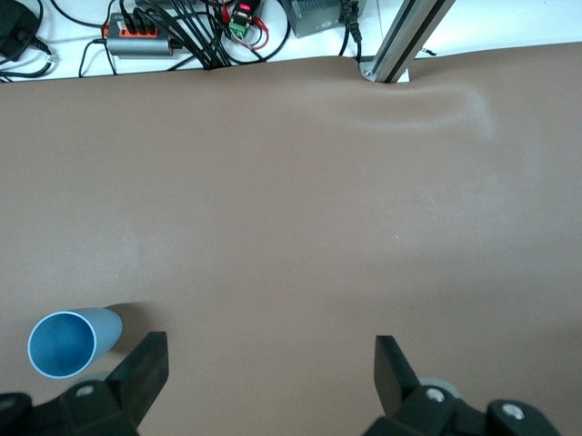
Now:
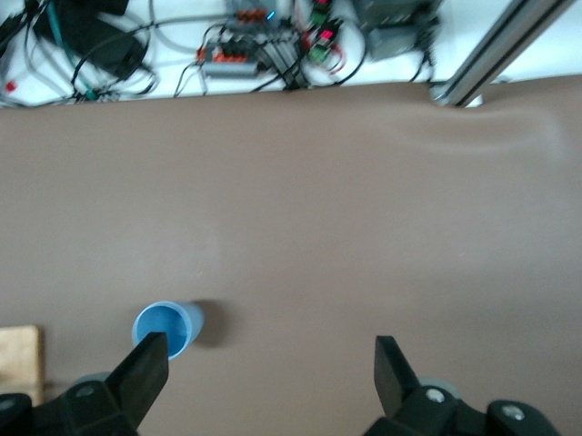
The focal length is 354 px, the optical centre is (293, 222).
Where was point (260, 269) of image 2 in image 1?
[184, 265]
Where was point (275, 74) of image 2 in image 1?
[192, 51]
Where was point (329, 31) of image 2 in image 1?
[247, 5]
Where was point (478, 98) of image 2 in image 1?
[406, 74]
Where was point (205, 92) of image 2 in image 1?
[115, 71]
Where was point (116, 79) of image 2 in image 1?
[5, 58]
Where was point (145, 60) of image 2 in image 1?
[38, 36]
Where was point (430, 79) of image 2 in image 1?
[358, 54]
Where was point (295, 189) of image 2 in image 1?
[218, 176]
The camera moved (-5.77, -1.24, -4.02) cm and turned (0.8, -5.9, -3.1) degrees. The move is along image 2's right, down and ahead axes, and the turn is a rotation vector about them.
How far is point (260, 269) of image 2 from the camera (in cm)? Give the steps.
Same point in image 1: (184, 265)
Lens distortion: small
With the camera's turn undone = (184, 265) rotated by (-0.8, 5.9, 3.1) degrees = (220, 264)
Disparity in x = 220 − 260 = -40 px
Pixels from centre = 220 − 293 = -73 px
Depth = (focal length × move right − pixels from centre × move ahead) / disparity = (354 × (-5.77) − (-73) × (-4.02)) / (-40) = (-2042.58 − 293.46) / (-40) = -2336.04 / (-40) = 58.4 cm
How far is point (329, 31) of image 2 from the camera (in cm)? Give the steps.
Same point in image 1: (247, 5)
Lens distortion: small
With the camera's turn undone = (247, 5) rotated by (-0.8, 5.9, 3.1) degrees = (295, 12)
Disparity in x = 295 − 329 = -34 px
Pixels from centre = 295 − 293 = 2 px
Depth = (focal length × move right − pixels from centre × move ahead) / disparity = (354 × (-5.77) − 2 × (-4.02)) / (-34) = (-2042.58 − (-8.04)) / (-34) = -2034.54 / (-34) = 59.8 cm
